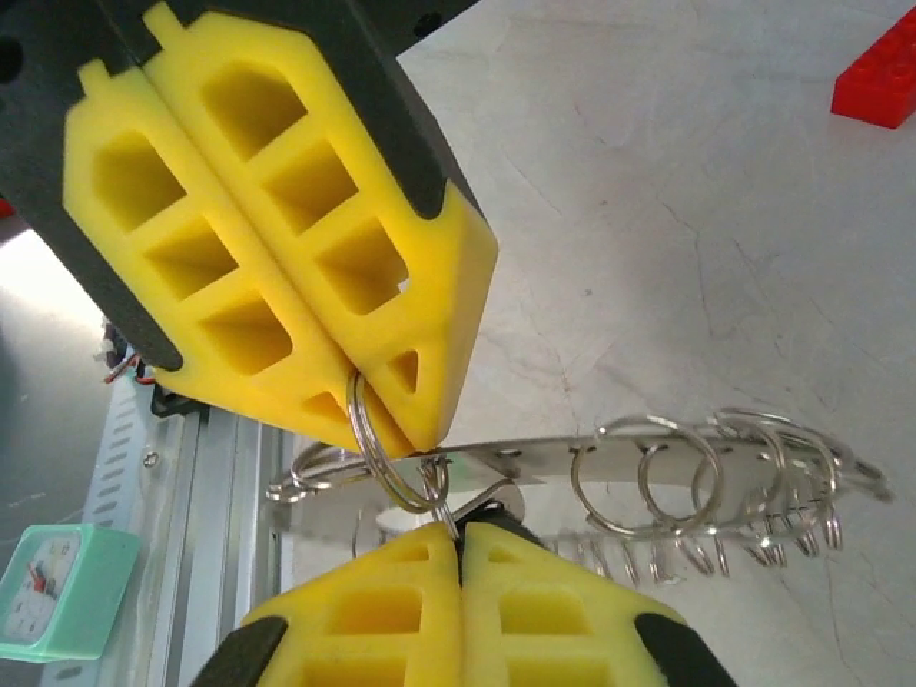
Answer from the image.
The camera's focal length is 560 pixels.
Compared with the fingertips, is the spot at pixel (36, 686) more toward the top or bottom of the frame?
The spot at pixel (36, 686) is nearer the bottom of the frame than the fingertips.
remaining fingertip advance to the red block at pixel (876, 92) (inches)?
About 8.6 inches, forward only.
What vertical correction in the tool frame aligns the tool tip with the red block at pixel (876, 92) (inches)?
2.5 inches up in the wrist view.
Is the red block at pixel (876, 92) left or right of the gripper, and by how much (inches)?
Something like 7.7 inches to the right.
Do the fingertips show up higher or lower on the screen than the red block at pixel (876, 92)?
In the 2D image, the fingertips appear lower than the red block at pixel (876, 92).
